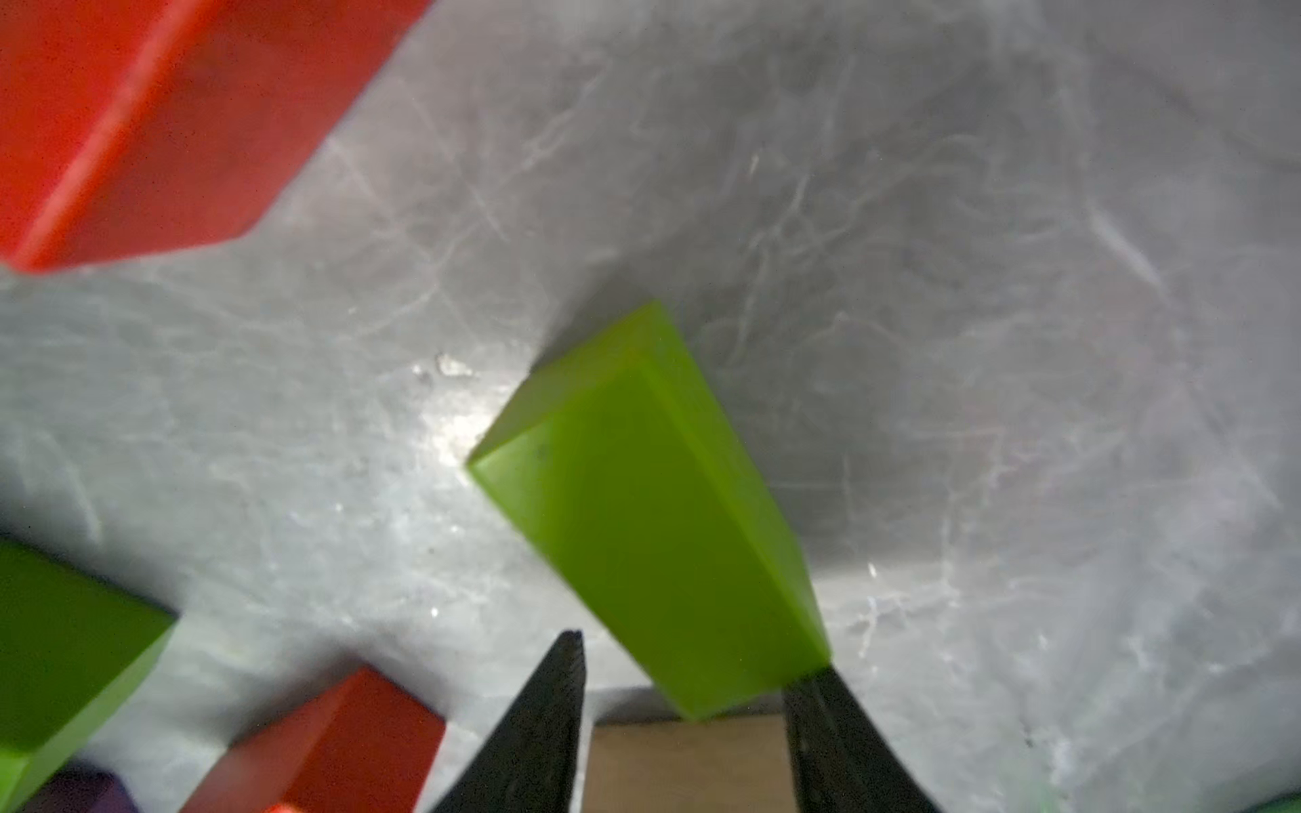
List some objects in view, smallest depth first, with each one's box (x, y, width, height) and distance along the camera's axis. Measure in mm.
1. red block: [181, 667, 264, 146]; 108 mm
2. tan wooden block: [582, 715, 216, 98]; 118 mm

